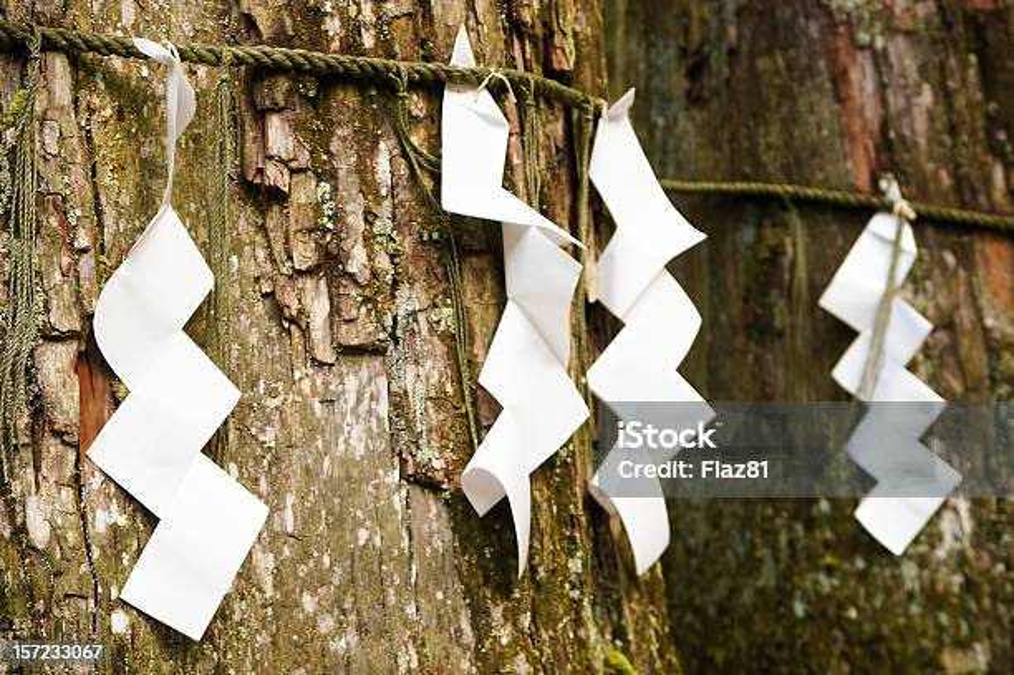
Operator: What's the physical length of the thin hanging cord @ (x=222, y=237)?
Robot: 0.30 metres
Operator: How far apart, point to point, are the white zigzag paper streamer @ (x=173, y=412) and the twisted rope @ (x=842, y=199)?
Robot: 0.81 metres
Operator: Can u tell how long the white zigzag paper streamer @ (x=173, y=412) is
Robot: 0.44 metres
